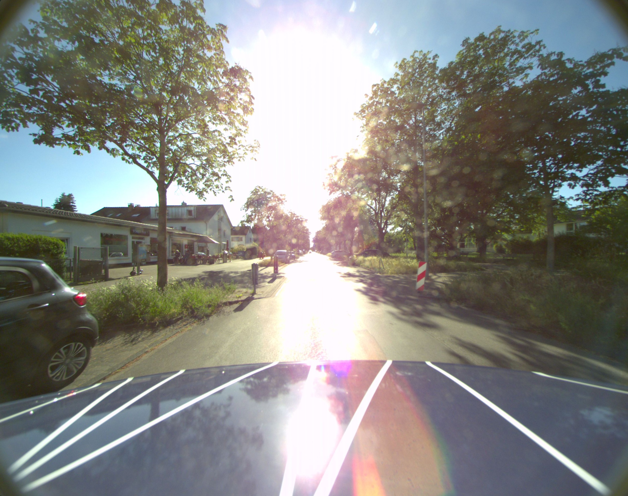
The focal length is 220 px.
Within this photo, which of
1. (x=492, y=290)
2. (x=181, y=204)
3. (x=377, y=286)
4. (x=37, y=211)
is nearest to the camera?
(x=492, y=290)

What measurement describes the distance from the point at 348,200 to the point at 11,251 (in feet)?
71.5

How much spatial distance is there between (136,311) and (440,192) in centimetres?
927

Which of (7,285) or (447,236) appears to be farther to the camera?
(447,236)

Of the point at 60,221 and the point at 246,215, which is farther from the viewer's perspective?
the point at 246,215

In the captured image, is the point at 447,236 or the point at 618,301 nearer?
the point at 618,301

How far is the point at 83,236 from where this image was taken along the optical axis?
14.2 metres

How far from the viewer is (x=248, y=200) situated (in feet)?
74.4

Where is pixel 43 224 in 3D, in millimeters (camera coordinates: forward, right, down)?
(12093, -14891, -1404)

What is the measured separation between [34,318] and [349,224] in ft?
99.8

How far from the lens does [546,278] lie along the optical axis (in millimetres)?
6541

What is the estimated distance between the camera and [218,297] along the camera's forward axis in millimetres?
6390

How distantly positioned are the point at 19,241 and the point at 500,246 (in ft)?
196

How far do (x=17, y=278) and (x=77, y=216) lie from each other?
58.5ft

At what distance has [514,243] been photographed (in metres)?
40.7

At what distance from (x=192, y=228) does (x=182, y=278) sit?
27436 millimetres

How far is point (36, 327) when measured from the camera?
7.79 ft

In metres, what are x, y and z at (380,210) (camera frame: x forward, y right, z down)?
(22.61, 6.68, -4.08)

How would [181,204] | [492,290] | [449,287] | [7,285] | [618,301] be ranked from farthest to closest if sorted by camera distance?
[181,204], [449,287], [492,290], [618,301], [7,285]

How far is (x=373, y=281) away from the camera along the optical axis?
1133cm

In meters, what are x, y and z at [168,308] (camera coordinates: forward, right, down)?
(5.30, -3.54, 1.39)

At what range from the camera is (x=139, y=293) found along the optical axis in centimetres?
514

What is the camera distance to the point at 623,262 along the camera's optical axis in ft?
36.6
